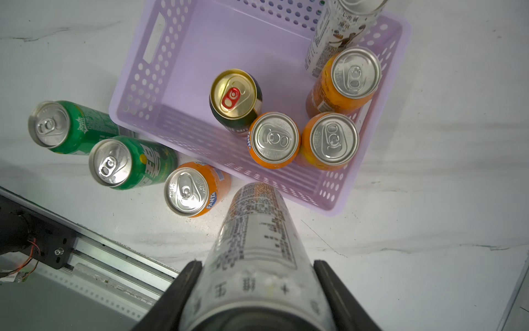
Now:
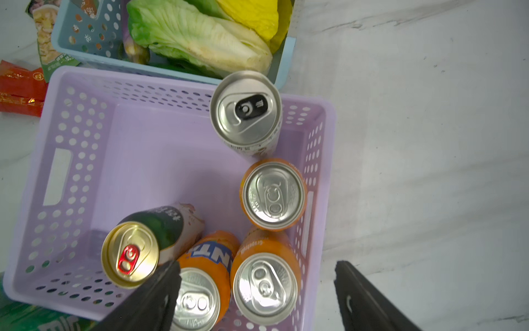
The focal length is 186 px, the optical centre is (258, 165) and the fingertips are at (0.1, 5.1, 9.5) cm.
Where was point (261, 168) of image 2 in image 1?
[351, 51]
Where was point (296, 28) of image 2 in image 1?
out of view
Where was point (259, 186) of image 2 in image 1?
[346, 65]
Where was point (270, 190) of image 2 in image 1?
[354, 69]
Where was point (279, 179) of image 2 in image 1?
[362, 63]
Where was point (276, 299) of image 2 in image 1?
[339, 150]
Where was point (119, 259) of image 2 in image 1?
[223, 97]
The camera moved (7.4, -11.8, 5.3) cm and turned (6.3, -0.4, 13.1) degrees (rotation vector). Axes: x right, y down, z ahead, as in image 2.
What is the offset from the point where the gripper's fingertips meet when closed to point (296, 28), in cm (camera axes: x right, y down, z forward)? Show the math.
Same point in image 1: out of view, so can't triangulate
Estimated depth ≈ 20.7 cm
Right of the camera ≈ 4.3 cm
Down from the camera ≈ -14.3 cm
From the fingertips = (right, down, depth) - fingertips = (4.3, -14.3, 20.7) - (0.1, 5.1, 9.5) = (4.2, -19.4, 11.2) cm
Between the fingers? no
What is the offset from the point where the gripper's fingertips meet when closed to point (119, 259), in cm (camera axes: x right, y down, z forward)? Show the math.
Same point in image 1: (223, 97)
Lens distortion: small, but non-square pixels can throw off triangulation
Estimated depth ≈ 16.6 cm
Right of the camera ≈ -12.4 cm
Down from the camera ≈ 7.9 cm
From the fingertips = (right, down, depth) - fingertips = (-12.4, 7.9, 16.6) - (0.1, 5.1, 9.5) = (-12.5, 2.8, 7.1) cm
Between the fingers? no
